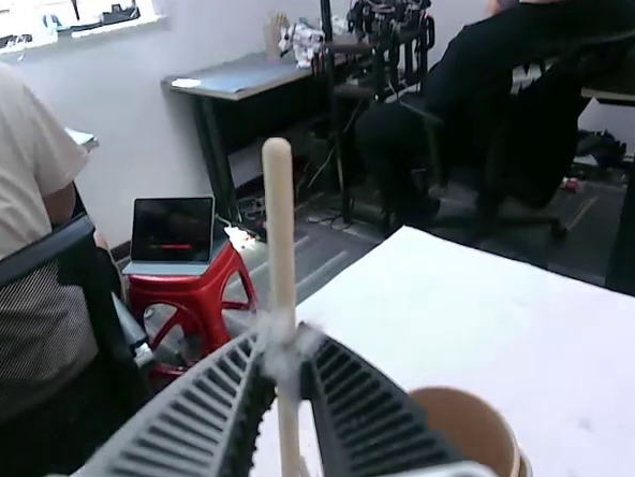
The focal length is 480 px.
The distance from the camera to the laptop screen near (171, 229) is 143.0 centimeters.
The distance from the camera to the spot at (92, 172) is 213.1 centimeters.
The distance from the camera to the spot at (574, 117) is 158.4 centimeters.
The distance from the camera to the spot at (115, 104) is 212.7 centimeters.
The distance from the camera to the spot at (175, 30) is 222.2 centimeters.
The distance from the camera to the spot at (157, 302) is 140.4 centimeters.
